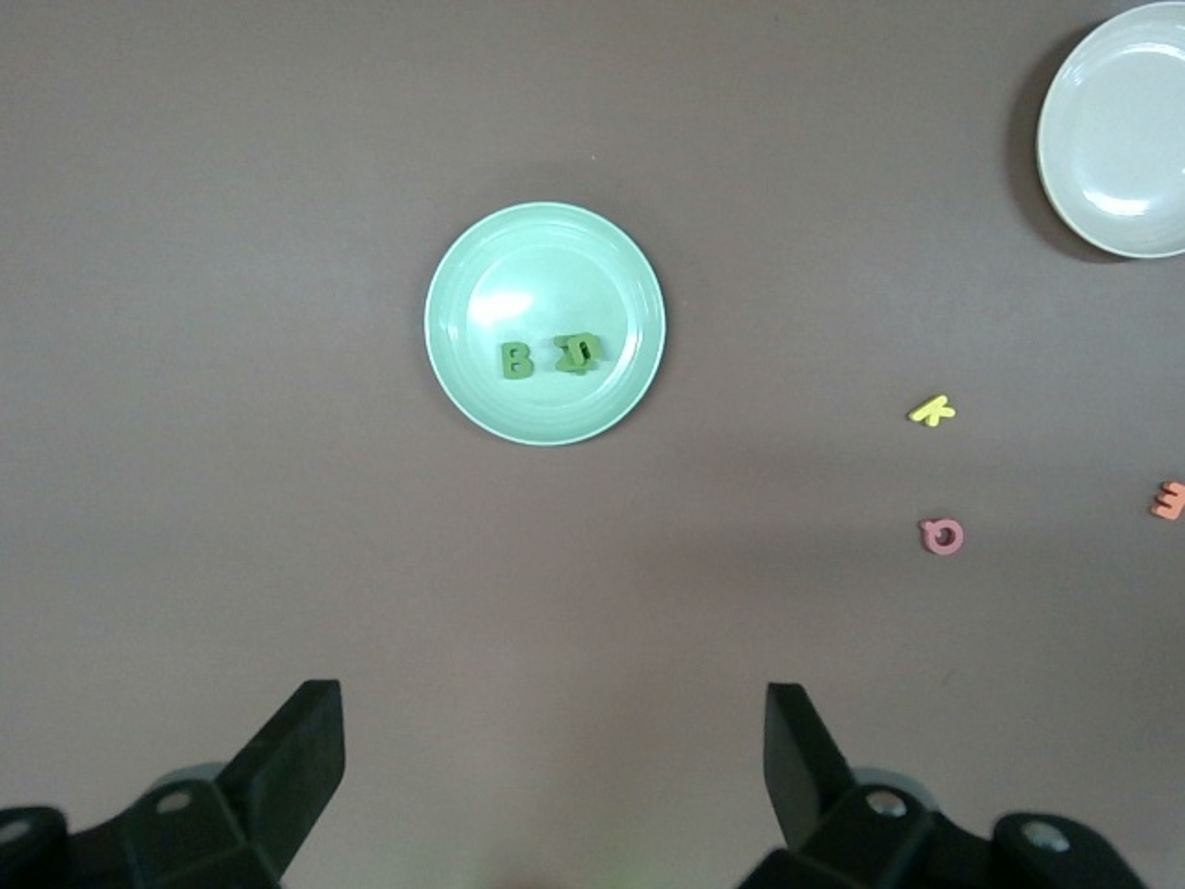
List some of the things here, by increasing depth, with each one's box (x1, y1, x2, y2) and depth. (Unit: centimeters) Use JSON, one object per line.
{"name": "white plate", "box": [1037, 2, 1185, 257], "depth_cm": 59.4}
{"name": "green letter", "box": [502, 343, 535, 380], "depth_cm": 61.6}
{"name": "mint green plate", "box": [424, 204, 665, 446], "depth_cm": 61.7}
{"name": "pink letter", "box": [920, 519, 965, 556], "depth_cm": 64.7}

